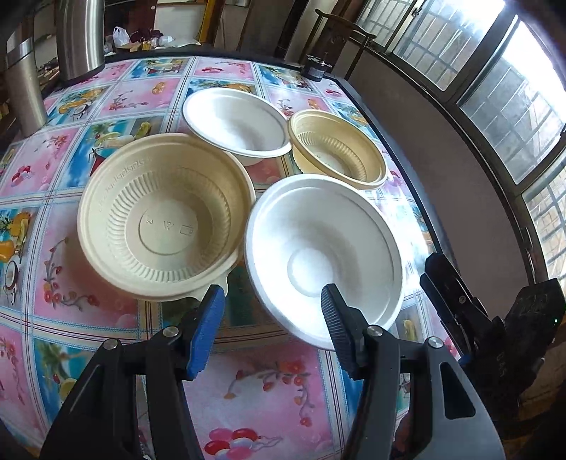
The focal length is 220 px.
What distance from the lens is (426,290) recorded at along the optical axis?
0.177 meters

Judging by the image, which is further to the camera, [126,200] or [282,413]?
[126,200]

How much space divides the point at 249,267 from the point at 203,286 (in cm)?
3.2

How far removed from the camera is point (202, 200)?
0.659 ft

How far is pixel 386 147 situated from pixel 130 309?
500 millimetres

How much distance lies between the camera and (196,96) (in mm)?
204

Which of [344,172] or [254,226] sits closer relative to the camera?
[254,226]

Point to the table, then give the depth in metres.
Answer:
[262,396], 0.141 metres

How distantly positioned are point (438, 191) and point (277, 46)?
178.8cm

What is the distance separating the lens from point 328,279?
20.8cm

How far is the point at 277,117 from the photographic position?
250 mm

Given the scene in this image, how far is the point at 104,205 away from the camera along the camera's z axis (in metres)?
0.145

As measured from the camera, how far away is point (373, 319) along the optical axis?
156mm

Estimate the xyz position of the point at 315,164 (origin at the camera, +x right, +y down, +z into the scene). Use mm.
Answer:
(44, -68, 212)

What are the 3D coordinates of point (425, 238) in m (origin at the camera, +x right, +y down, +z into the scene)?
(0.244, 0.011, 0.285)

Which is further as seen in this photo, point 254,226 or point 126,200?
point 126,200

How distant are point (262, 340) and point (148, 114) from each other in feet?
1.062

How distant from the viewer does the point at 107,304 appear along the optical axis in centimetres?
13.6
